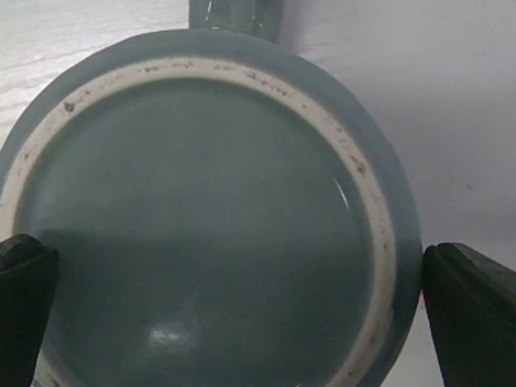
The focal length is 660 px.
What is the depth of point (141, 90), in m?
0.139
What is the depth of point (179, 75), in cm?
13.8
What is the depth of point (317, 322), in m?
0.139
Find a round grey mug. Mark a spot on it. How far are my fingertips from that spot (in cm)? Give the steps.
Where the fingertips would meet: at (237, 250), depth ≈ 14.9 cm
Round grey mug: at (198, 169), depth ≈ 13.9 cm
Forward = object depth − fingertip depth = 13.9 − 14.9 = -1.0 cm
Right of the fingertips ≈ -0.8 cm
Down from the fingertips ≈ -1.8 cm
Distance = √(forward² + right² + down²) = √((-1.0)² + (-0.8)² + (-1.8)²) = 2.2 cm
